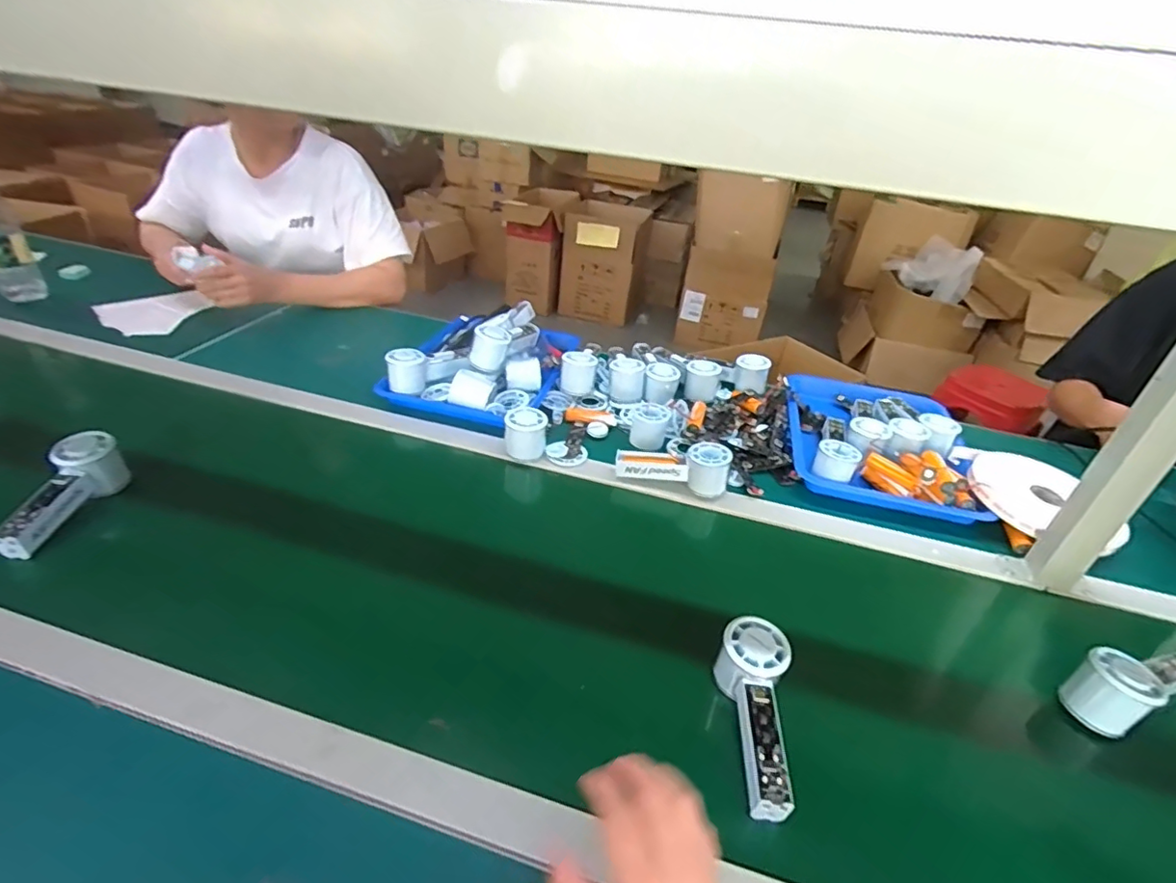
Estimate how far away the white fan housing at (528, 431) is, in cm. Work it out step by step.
Edge pixels: (526, 406), (526, 462)
True size ≈ 7.9 cm
Size in pixels = 462 - 406 = 56 px
Focal length ≈ 570 px
Depth = focal length · true size / size in pixels = 570 · 7.9 / 56 = 80.4 cm
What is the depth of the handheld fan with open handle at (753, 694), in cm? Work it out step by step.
Edge pixels: (750, 615), (754, 820)
True size ≈ 17.2 cm
Size in pixels = √((754 - 750)² + (820 - 615)²) = 205 px
Depth = focal length · true size / size in pixels = 570 · 17.2 / 205 = 47.8 cm
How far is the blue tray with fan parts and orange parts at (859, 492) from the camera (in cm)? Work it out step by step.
Edge pixels: (796, 473), (992, 514)
True size ≈ 30.9 cm
Size in pixels = √((992 - 796)² + (514 - 473)²) = 200 px
Depth = focal length · true size / size in pixels = 570 · 30.9 / 200 = 88.1 cm
